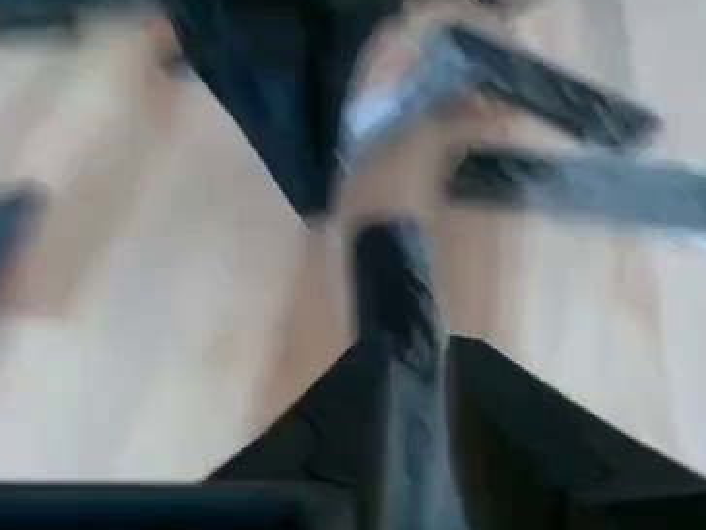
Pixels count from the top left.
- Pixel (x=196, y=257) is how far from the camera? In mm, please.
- 259 millimeters.
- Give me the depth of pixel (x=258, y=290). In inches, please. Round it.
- 10 inches.
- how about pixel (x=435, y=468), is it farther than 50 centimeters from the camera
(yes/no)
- No.
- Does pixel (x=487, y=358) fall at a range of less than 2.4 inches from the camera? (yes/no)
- No.
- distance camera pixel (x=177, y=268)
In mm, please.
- 258 millimeters.
